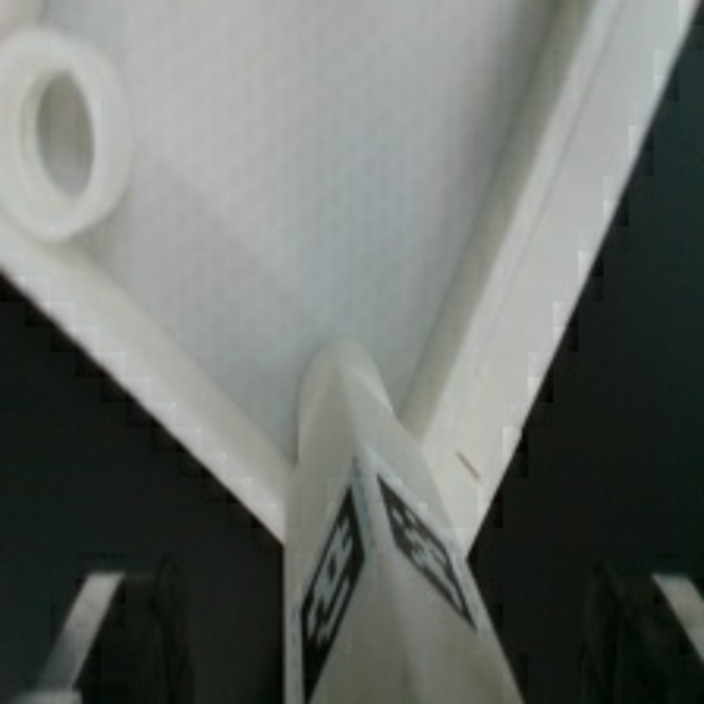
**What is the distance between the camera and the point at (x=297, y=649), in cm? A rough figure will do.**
11 cm.

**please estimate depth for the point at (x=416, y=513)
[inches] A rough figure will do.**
4 in.

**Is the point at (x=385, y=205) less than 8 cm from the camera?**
Nope.

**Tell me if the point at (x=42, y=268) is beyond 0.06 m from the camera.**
Yep.

